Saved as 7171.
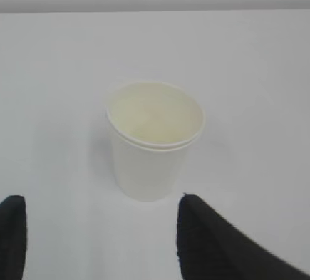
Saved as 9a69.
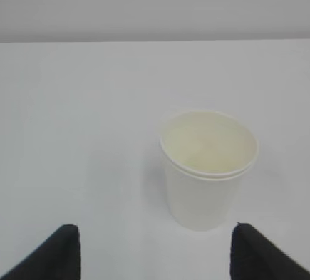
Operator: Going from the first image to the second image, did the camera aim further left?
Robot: Yes
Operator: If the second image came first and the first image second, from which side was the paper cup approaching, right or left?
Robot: Right
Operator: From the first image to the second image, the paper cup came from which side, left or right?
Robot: Left
